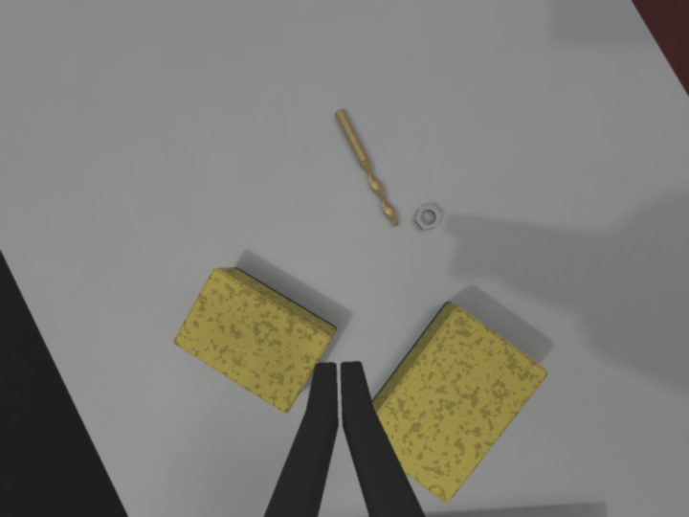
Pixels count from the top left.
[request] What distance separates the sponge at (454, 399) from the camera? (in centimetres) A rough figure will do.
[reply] around 23 cm
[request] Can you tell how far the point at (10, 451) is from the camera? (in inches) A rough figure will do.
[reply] around 18 in
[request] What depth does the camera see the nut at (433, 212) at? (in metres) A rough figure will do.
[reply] around 0.26 m
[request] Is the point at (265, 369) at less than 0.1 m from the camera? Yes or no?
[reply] no
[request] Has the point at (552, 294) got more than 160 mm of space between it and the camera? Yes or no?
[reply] yes
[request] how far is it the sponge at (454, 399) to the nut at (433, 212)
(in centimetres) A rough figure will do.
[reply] around 12 cm
